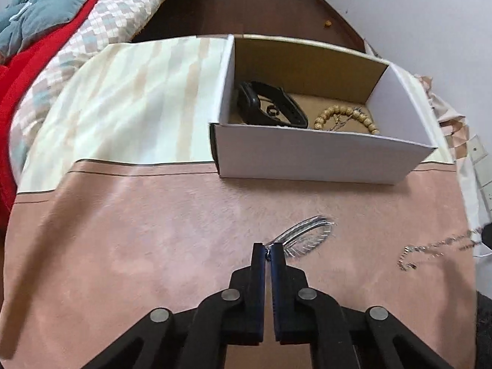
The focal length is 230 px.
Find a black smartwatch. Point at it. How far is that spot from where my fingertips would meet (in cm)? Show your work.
Where the fingertips would meet: pixel (264, 248), depth ≈ 13.1 cm
Black smartwatch: pixel (248, 101), depth ≈ 19.8 cm
Ahead = object depth − fingertip depth = 19.8 − 13.1 = 6.7 cm
Right of the fingertips ≈ -1.5 cm
Down from the fingertips ≈ -11.4 cm
Total distance = √(ahead² + right² + down²) = √(6.7² + (-1.5)² + (-11.4)²) = 13.3 cm
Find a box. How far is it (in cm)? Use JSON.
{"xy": [333, 75], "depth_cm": 22.3}
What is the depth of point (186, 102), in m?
0.220
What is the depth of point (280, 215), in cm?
18.7
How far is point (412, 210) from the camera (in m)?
0.205
